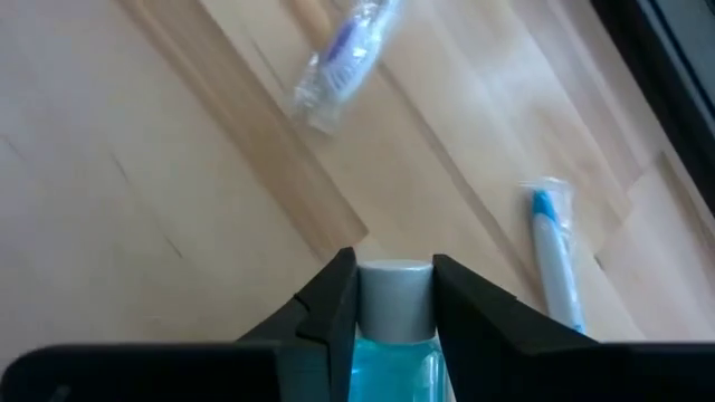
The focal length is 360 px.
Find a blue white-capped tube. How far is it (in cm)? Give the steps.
Pixel: (550, 245)
Edges: (539, 265), (570, 258)
Size in pixels = sqrt((570 - 539)^2 + (265 - 258)^2) = 32 px
True size ≈ 1.4 cm
Depth = focal length * true size / size in pixels = 360 * 1.4 / 32 = 15.7 cm
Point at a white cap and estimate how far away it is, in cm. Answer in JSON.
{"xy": [396, 313], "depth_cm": 9.3}
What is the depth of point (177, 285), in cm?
11.4
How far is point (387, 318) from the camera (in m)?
0.093
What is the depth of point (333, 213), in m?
0.135
